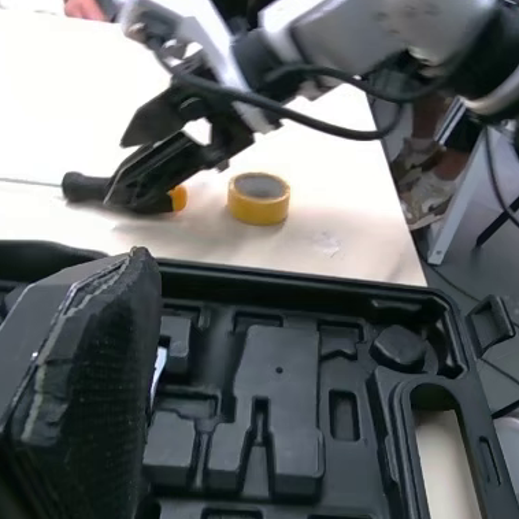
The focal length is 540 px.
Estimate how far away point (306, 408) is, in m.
0.245
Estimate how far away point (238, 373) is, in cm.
25.4
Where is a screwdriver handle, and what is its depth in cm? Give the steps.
Position in the image: (82, 186)
Endpoints: (61, 184), (105, 193)
Apparent size = √((105 - 61)² + (193 - 184)²) = 45 px
True size ≈ 3.2 cm
Depth = focal length × true size / apparent size = 540 × 3.2 / 45 = 38.4 cm
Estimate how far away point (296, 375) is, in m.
0.259
